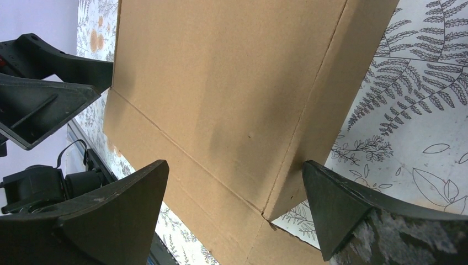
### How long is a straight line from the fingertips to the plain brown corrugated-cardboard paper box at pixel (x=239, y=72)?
roughly 0.062 m

